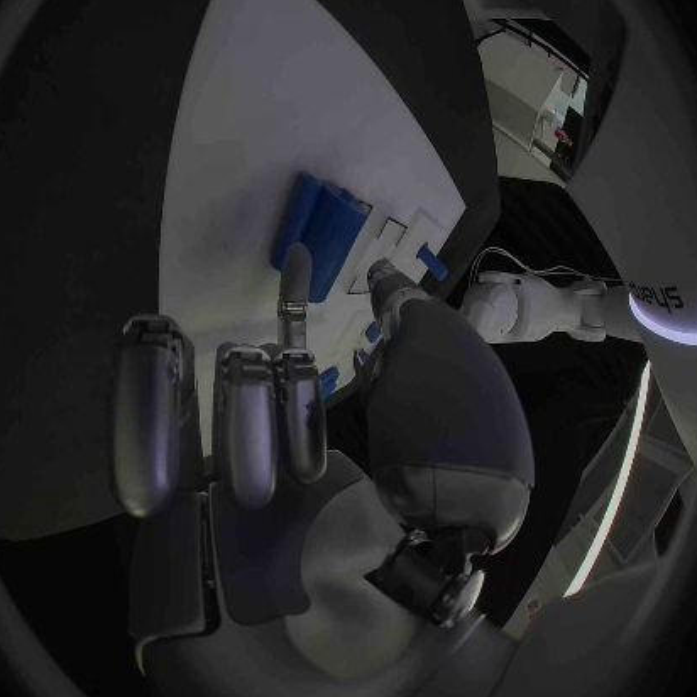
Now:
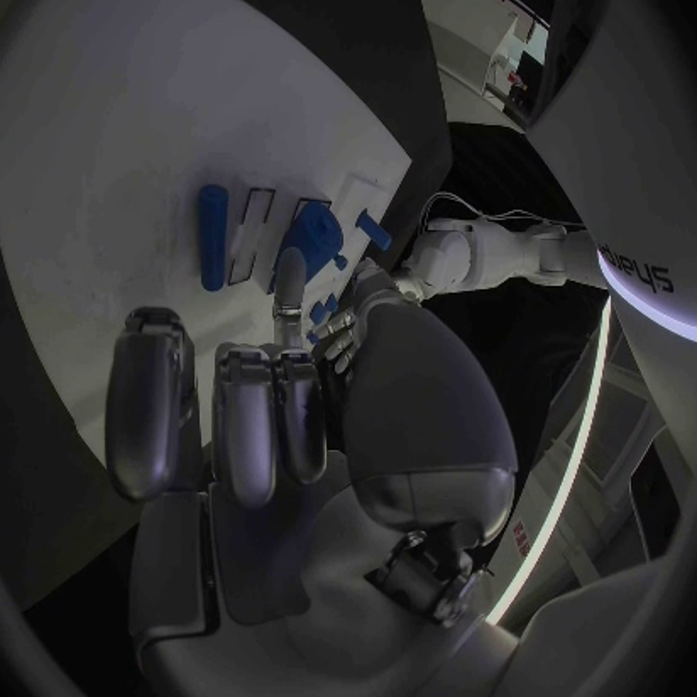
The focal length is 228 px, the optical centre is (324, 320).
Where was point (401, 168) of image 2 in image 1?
[457, 211]
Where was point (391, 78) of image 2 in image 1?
[455, 131]
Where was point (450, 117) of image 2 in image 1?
[501, 171]
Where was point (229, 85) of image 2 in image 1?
[351, 116]
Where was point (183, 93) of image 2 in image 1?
[322, 112]
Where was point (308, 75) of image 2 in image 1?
[400, 121]
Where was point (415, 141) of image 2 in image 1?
[470, 188]
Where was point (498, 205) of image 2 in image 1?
[543, 261]
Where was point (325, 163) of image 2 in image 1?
[402, 194]
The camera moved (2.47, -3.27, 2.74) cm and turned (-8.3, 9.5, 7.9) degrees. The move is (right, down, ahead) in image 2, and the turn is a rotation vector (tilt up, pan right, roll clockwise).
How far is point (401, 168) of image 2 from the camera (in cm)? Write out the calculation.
Match in image 1: (457, 211)
Lens distortion: too large to triangulate
Depth by eye: about 27.6 cm
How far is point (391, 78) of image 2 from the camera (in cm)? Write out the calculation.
Match in image 1: (455, 131)
Lens distortion: too large to triangulate
Depth by eye: about 14.6 cm
